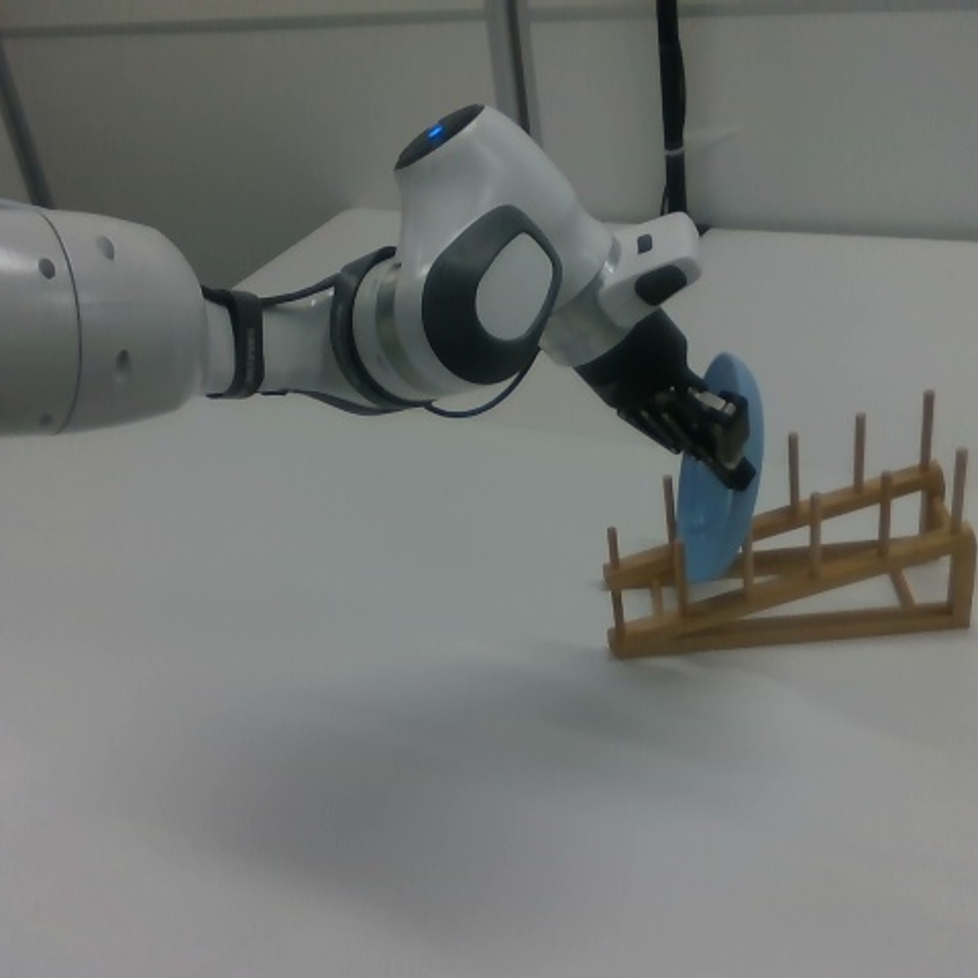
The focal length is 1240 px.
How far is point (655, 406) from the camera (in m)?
0.90
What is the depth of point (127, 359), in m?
0.59
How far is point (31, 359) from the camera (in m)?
0.56
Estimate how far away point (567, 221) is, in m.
0.79
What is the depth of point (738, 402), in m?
0.86
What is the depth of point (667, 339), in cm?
85.0
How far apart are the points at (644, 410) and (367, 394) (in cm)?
21.5
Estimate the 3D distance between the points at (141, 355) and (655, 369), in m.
0.38
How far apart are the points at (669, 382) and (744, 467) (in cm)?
11.4
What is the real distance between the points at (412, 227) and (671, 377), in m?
0.22
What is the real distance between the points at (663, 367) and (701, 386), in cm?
3.5
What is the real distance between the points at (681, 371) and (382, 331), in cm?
22.4
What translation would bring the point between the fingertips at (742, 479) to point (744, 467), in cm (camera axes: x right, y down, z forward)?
-0.3, -0.9, -2.3
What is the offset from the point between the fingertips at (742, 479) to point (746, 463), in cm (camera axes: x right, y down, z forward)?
-0.1, -1.2, -2.2
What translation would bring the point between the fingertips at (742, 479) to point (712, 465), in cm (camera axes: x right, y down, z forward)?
-2.6, -1.1, -1.3
